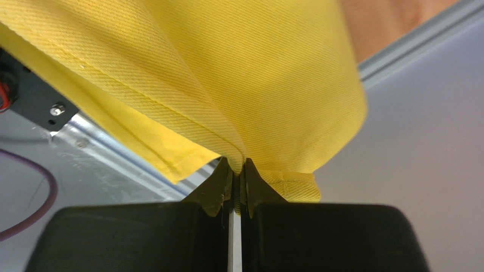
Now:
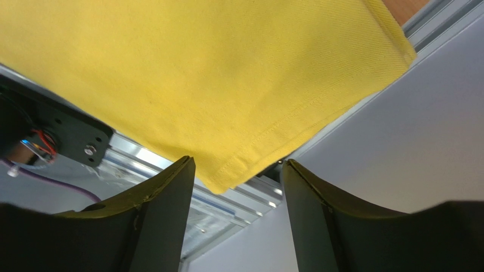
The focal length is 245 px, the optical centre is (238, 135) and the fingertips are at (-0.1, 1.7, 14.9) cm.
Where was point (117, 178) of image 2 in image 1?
[75, 148]
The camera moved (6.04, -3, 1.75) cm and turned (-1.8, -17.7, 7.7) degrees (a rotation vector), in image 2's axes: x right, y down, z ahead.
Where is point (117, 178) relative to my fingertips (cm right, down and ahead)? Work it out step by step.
Same point in image 1: (75, 148)
Lens distortion: small
With the camera's turn undone = (75, 148) rotated by (1.8, 17.7, -7.7) degrees = (170, 153)
Shift in x = 170 - 117 = 53 px
Pixels from centre = 170 - 238 = -68 px
Depth = (focal length · move right - pixels from centre · move ahead) / shift = (245 · 6.04 - (-68) · 1.75) / 53 = (1479.8 - (-119)) / 53 = 1598.8 / 53 = 30.2 cm
Right of the camera ≈ -15.1 cm
Down from the camera ≈ 5.4 cm
Offset = (right, down, depth) - fingertips = (-15.1, 5.4, 30.2) - (-0.1, 1.7, 14.9) = (-15.0, 3.7, 15.3) cm
Between the fingers? no
